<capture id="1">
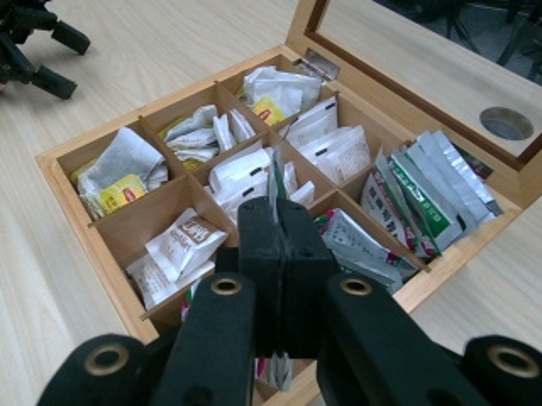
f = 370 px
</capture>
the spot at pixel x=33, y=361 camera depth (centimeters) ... 23.7
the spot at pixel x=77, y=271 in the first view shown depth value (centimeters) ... 27.6
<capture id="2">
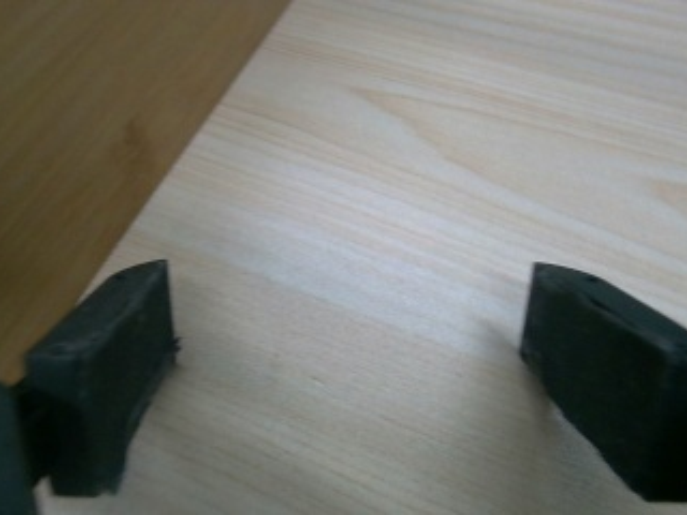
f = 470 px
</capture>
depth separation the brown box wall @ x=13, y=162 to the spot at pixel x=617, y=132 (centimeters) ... 6.8
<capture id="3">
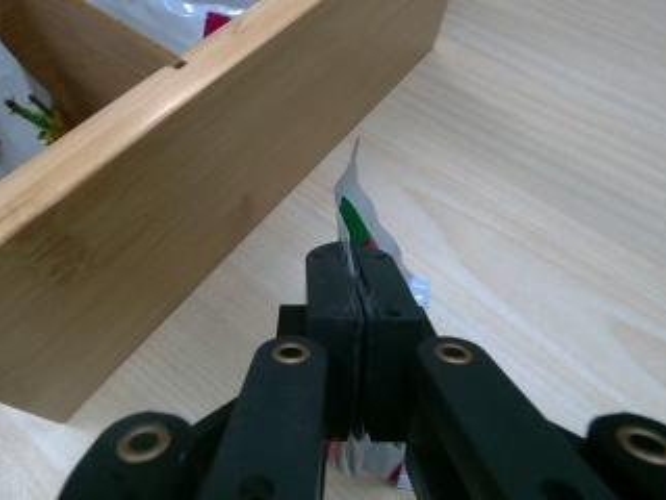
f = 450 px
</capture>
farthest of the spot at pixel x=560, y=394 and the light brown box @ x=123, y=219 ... spot at pixel x=560, y=394
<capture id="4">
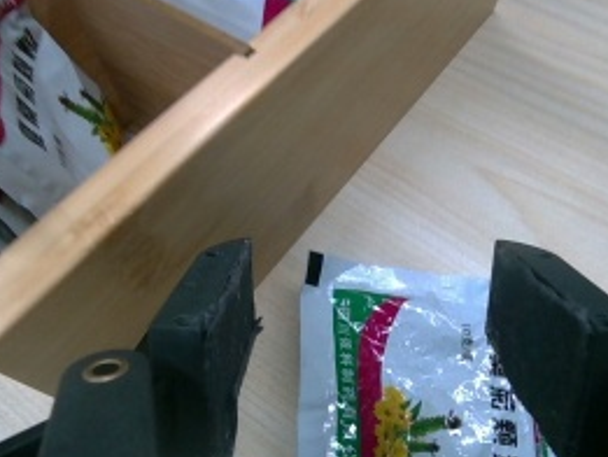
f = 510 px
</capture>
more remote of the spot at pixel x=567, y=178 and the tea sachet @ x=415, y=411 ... spot at pixel x=567, y=178
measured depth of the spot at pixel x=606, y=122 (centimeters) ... 19.7
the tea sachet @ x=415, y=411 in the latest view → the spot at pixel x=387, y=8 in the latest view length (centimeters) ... 11.1
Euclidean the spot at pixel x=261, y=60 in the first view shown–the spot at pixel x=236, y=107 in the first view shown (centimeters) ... 6.1
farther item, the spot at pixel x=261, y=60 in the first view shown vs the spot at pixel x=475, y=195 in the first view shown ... spot at pixel x=261, y=60 in the first view shown
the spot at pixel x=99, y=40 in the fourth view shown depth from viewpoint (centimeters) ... 15.8
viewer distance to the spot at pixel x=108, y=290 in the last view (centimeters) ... 10.2
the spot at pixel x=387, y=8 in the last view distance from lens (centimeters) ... 14.1
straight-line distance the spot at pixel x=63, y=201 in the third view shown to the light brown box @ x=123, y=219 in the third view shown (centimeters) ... 1.9
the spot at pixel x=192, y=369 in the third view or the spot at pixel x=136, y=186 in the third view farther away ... spot at pixel x=192, y=369 in the third view
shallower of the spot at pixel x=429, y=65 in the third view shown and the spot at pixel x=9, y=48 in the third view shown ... spot at pixel x=9, y=48 in the third view shown
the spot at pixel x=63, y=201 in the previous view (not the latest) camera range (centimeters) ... 8.4
